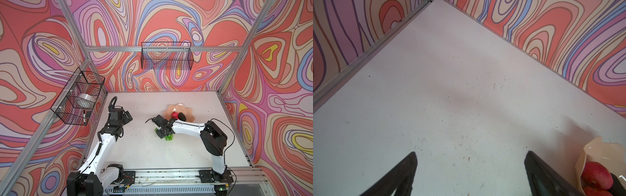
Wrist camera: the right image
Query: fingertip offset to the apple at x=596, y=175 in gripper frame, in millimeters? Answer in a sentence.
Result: To touch the apple at x=596, y=175, the robot must shift its gripper 328 mm right, 209 mm down and 102 mm forward.
